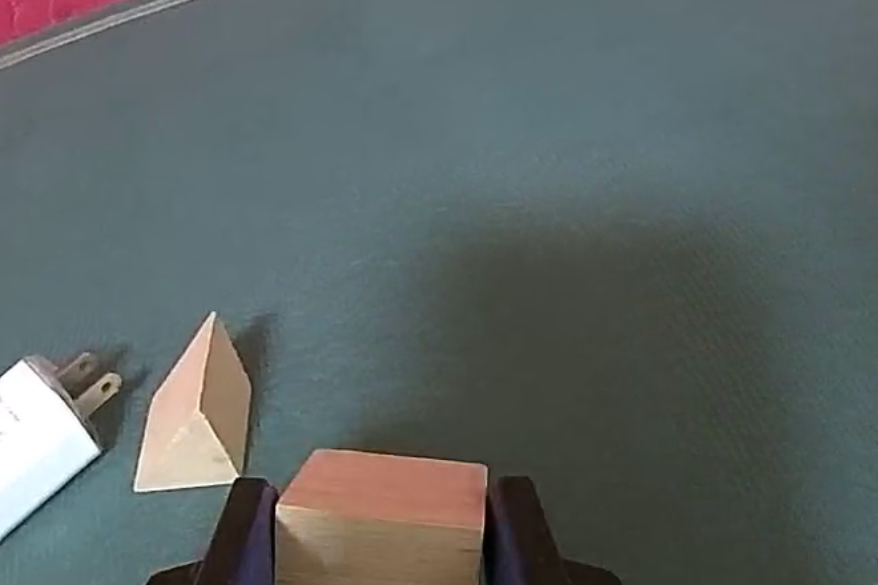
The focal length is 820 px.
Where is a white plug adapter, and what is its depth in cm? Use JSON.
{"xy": [7, 458], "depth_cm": 17.2}
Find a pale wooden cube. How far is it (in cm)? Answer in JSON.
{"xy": [375, 567], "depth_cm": 11.1}
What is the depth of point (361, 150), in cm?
27.8
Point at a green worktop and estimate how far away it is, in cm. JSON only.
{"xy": [652, 178], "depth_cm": 23.8}
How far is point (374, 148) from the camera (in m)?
0.28
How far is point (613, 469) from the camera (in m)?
0.17
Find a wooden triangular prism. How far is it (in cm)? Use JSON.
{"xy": [200, 411], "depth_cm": 17.1}
